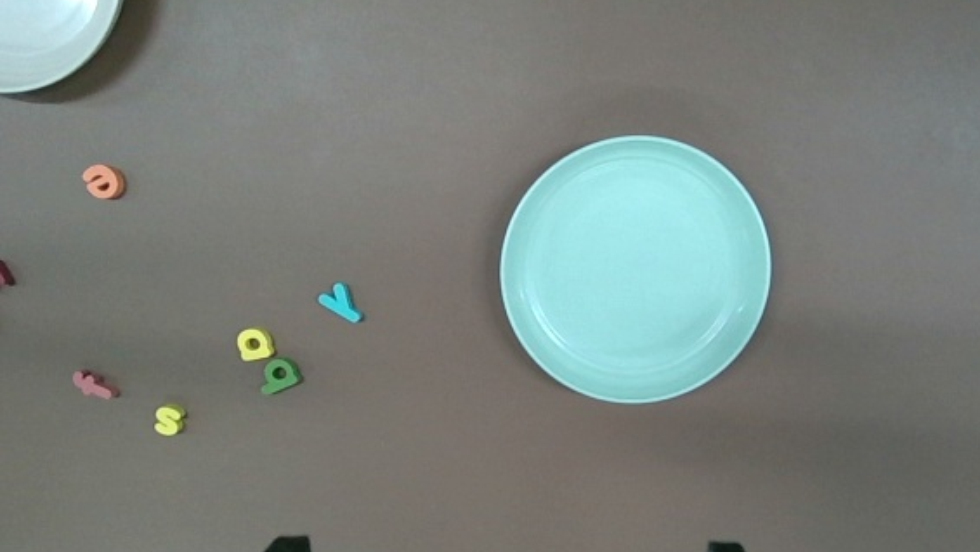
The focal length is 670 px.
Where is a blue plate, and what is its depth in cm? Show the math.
Pixel: (637, 249)
Edges: (502, 269), (770, 269)
Apparent size = 770 - 502 = 268 px
Physical size: about 19.8 cm
Distance from the camera = focal length * physical size / apparent size = 670 * 19.8 / 268 = 49.5 cm
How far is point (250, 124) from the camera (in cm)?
50.6
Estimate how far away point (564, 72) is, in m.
0.492
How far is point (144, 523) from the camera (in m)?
0.578
